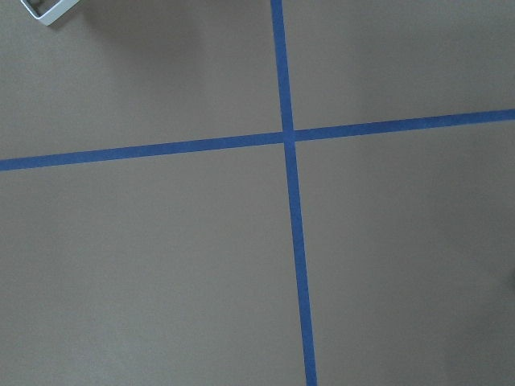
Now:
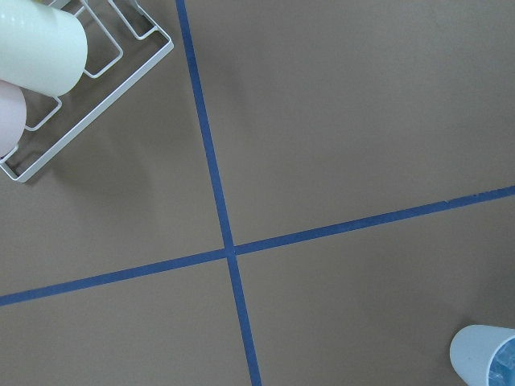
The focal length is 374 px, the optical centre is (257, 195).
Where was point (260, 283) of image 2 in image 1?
[319, 176]
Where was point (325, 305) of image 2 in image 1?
[389, 208]
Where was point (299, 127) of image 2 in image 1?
out of view
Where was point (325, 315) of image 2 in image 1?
[388, 220]
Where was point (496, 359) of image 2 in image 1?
out of view
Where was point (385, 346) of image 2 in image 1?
[449, 260]
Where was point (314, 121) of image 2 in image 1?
out of view
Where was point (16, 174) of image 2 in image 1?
[38, 14]
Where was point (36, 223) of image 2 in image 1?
[62, 78]
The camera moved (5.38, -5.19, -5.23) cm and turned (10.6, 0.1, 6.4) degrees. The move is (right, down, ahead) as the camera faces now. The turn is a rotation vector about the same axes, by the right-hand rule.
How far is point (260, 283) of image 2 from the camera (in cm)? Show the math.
In image 1: (319, 176)
Lens distortion: small
With the camera's turn undone = (319, 176) rotated by (-10.6, -0.1, -6.4) degrees = (320, 239)
Shift in x = 320 - 260 = 60 px
Pixels from centre = 320 - 257 = 63 px
Depth = (focal length · move right - pixels from centre · move ahead) / shift = (374 · 5.38 - 63 · (-5.23)) / 60 = (2012.12 - (-329.49)) / 60 = 2341.61 / 60 = 39.0 cm
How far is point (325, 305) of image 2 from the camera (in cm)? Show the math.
In image 1: (389, 208)
Lens distortion: small
With the camera's turn undone = (389, 208) rotated by (-10.6, -0.1, -6.4) degrees = (395, 263)
Shift in x = 395 - 325 = 70 px
Pixels from centre = 395 - 257 = 138 px
Depth = (focal length · move right - pixels from centre · move ahead) / shift = (374 · 5.38 - 138 · (-5.23)) / 70 = (2012.12 - (-721.74)) / 70 = 2733.86 / 70 = 39.1 cm
